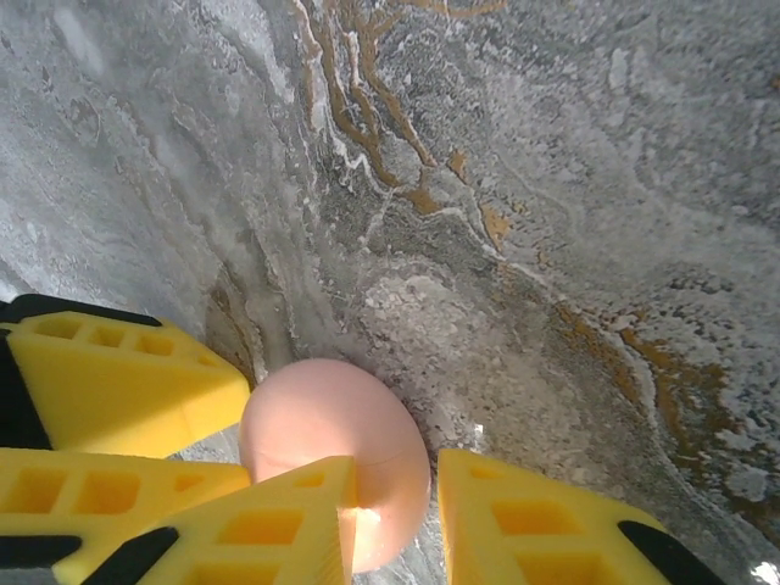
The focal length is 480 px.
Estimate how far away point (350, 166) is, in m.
0.100
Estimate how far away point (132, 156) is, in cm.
15.3
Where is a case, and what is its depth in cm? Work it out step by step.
Pixel: (317, 421)
Edge pixels: (262, 381), (420, 525)
Span in the image = sqrt((420 - 262)^2 + (525 - 381)^2) = 214 px
True span: about 4.7 cm
Distance from the camera = focal length * true span / span in the image = 480 * 4.7 / 214 = 10.5 cm
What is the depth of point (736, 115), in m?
0.060
